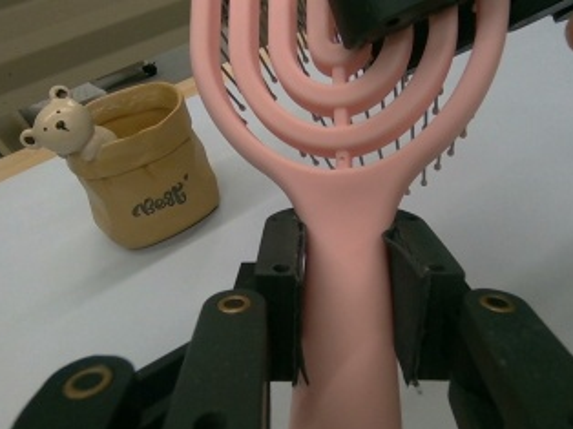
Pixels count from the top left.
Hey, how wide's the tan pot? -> approx. 0.070 m
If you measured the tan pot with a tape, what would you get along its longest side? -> approx. 0.098 m
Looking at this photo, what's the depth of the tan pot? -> approx. 0.226 m
